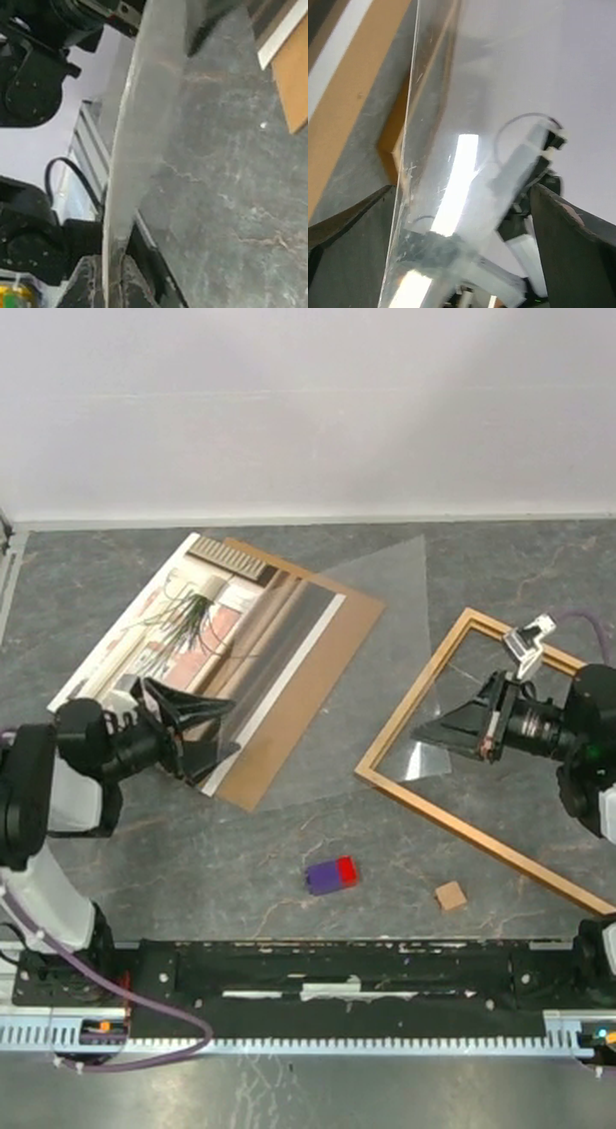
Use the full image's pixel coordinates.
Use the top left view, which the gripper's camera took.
Can you tell how far the point at x=269, y=120 is from the camera in inches? Leave out the unit. 16.9
I'd like to know which is nearer the camera: the point at x=167, y=205 or the point at x=217, y=196. point at x=217, y=196
Tell me how far into the scene the point at x=179, y=249 sits, measured from the camera. (in inches) Leave out the unit. 20.7
